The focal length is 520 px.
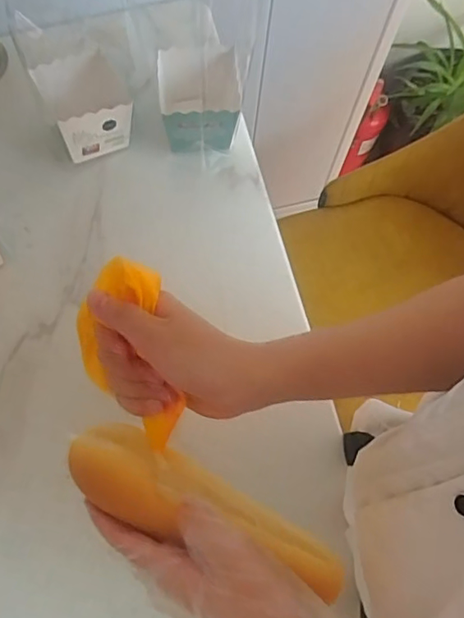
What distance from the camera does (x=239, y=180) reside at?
648mm

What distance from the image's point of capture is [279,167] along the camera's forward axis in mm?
1333

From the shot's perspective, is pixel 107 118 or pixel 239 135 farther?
pixel 239 135

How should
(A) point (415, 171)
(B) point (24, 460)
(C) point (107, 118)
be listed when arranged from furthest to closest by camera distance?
(A) point (415, 171)
(C) point (107, 118)
(B) point (24, 460)

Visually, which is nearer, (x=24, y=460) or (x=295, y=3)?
(x=24, y=460)

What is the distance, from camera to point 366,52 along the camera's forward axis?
1114 mm

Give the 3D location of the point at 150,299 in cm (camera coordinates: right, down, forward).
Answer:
(-4.9, -0.5, 30.7)

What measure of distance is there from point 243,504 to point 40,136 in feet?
1.734

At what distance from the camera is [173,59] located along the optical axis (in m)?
0.627

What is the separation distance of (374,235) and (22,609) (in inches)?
30.36

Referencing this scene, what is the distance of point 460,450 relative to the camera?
28.3 centimetres

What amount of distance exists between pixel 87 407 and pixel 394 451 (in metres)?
0.342

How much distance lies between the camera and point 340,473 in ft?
1.771

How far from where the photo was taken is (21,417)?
0.536m

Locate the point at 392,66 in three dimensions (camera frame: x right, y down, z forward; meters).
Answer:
(0.360, -0.546, 1.254)

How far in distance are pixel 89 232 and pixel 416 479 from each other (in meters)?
0.459

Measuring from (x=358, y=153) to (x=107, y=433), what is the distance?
1.179 metres

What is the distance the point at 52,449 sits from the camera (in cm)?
53.0

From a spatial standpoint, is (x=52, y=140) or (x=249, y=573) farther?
(x=52, y=140)

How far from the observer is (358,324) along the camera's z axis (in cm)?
33.5

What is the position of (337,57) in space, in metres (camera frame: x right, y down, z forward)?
(0.209, -0.508, 1.115)

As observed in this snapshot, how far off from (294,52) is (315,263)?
0.466 meters

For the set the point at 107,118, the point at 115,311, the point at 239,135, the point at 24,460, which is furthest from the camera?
the point at 239,135
